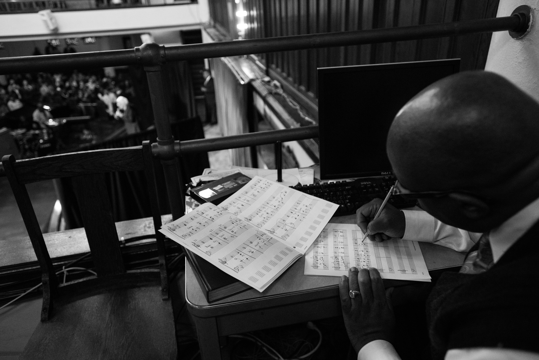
The scene depth at the computer monitor is 1160 mm.
The distance from the camera to the computer keyboard is 1149 mm.
The sheet music booklet at (254, 231) and the spot at (271, 215) are 83 mm apart.
Measured from the camera, the spot at (451, 239) is 994 mm away.
The z-distance from the camera to the eyeglasses at (427, 194) is 710 mm.
